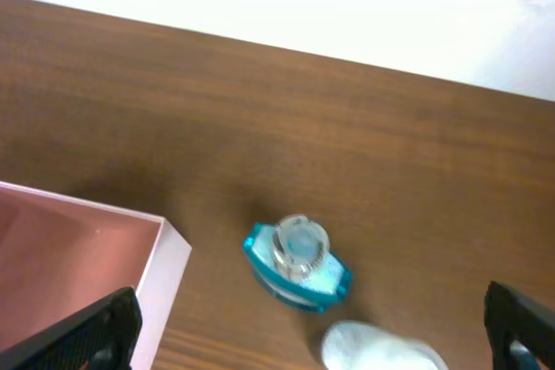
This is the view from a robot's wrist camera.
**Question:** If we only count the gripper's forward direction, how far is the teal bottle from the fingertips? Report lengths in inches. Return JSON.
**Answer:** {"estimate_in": 3.1}

